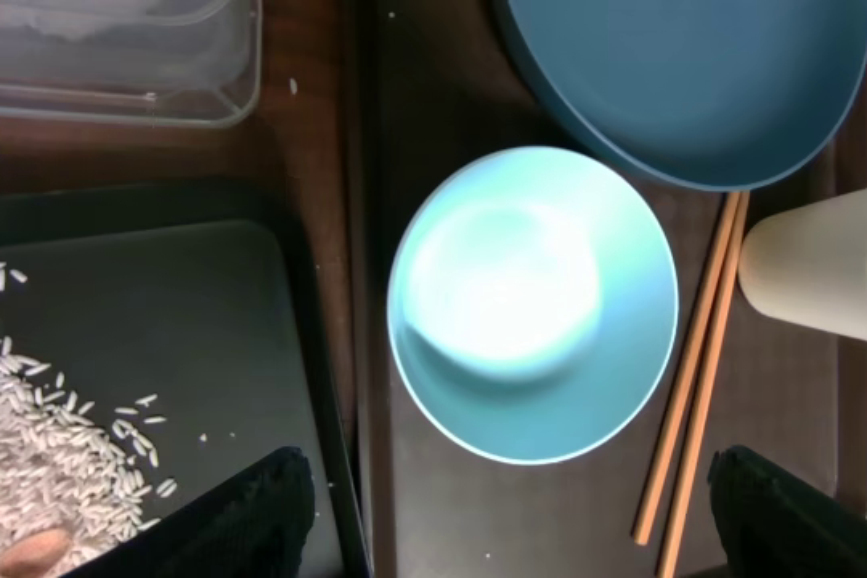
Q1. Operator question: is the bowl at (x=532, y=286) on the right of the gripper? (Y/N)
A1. Y.

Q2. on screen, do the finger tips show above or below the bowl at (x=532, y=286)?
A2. Below.

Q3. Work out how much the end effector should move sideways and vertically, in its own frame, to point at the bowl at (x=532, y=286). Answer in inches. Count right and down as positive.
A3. (0.4, 1.3)

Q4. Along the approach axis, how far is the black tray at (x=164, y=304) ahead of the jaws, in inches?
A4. 3.9

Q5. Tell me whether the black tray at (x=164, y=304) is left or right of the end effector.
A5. left

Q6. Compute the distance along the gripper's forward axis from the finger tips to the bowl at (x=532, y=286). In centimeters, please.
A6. 14.8

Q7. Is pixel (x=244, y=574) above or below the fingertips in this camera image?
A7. Below.

